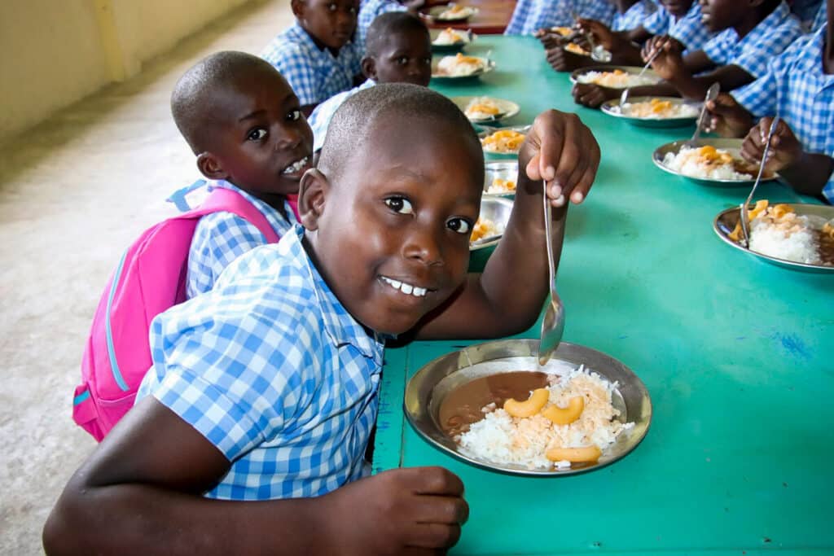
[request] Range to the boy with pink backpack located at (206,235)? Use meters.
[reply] Somewhere near 1.285 m.
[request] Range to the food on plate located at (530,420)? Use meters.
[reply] Somewhere near 0.973 m.
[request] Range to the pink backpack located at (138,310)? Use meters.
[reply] Somewhere near 1.210 m.
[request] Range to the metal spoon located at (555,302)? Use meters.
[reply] Somewhere near 1.059 m.
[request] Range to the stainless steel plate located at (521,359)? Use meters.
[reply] Somewhere near 1.095 m.
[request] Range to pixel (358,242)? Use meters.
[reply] Somewhere near 0.995 m.
